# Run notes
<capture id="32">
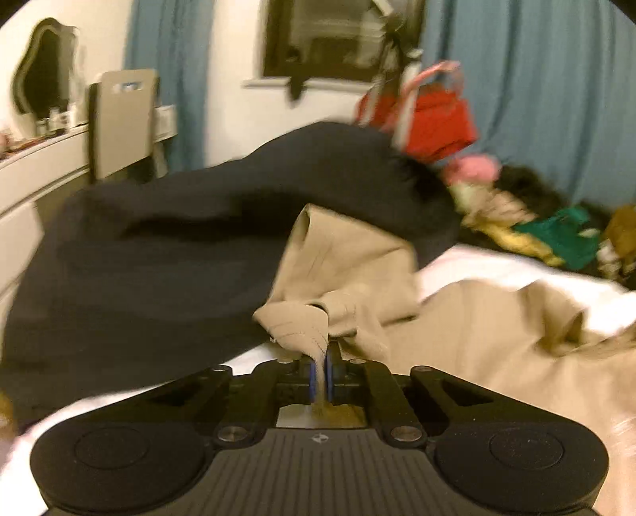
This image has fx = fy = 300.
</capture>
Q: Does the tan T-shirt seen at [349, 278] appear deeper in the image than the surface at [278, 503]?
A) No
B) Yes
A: B
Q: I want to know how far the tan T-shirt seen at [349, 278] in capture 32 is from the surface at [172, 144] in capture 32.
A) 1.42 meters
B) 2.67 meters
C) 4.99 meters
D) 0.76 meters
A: A
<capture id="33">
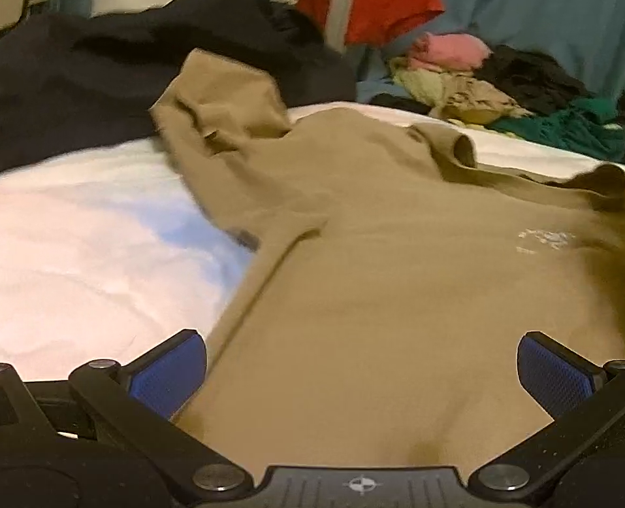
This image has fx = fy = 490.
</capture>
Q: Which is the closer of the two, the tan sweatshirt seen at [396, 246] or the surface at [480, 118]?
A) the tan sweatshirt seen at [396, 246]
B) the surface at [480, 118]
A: A
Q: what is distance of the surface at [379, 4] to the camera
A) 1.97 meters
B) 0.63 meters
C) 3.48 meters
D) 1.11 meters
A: D
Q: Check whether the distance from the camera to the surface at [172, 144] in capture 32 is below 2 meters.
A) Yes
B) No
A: A
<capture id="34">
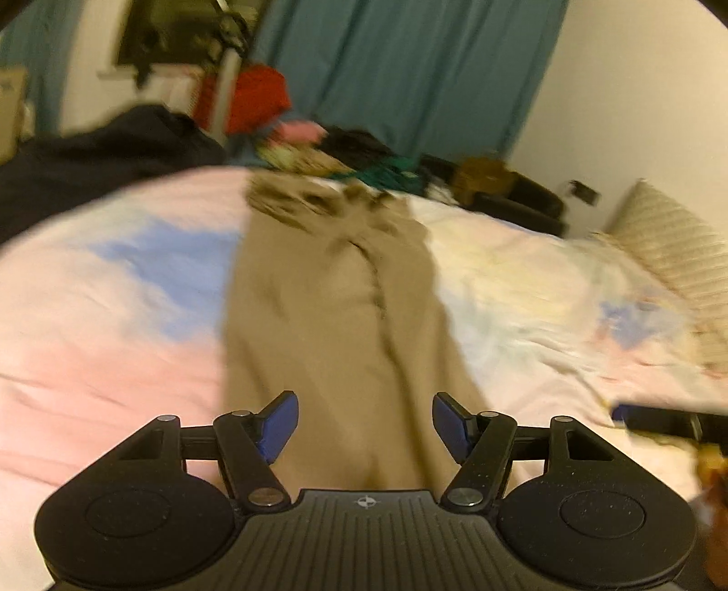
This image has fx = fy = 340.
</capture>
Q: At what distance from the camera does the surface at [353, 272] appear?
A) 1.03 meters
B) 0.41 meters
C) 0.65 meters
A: B
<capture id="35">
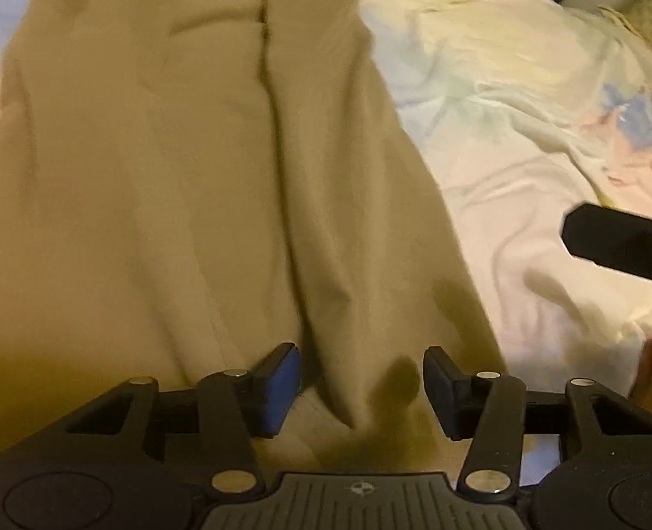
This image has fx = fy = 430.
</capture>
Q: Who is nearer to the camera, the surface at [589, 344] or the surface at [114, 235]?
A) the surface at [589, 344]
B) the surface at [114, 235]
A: B
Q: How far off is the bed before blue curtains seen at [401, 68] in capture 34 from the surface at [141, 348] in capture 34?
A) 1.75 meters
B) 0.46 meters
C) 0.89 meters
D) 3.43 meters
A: A
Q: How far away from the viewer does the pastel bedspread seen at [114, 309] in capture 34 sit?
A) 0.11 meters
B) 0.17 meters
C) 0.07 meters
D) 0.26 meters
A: D
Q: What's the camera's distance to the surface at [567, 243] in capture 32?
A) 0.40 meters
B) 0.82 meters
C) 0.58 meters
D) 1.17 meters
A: B
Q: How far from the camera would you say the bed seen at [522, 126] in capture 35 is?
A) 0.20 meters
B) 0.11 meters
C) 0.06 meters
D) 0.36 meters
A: D
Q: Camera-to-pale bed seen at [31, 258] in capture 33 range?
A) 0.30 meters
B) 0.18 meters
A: A
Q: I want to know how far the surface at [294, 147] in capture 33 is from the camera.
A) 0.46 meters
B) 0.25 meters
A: A
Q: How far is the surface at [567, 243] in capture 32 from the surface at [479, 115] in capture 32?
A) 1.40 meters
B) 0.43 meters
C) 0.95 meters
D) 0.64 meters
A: D
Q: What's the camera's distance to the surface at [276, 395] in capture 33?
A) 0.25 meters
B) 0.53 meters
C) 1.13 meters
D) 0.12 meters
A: A
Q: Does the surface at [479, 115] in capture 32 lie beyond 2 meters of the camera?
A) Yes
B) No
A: B
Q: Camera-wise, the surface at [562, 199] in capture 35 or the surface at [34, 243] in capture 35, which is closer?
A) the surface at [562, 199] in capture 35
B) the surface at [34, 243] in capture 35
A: B
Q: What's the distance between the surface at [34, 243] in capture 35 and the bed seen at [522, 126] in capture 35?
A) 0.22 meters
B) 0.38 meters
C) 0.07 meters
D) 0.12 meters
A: B
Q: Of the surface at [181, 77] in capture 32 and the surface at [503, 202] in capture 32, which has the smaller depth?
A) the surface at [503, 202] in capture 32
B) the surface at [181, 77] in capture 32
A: A
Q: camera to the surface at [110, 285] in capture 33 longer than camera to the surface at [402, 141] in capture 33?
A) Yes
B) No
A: B
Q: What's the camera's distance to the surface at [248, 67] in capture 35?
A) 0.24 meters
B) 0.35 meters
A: A
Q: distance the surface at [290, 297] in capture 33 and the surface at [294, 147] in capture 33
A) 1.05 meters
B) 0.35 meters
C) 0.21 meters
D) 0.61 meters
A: C
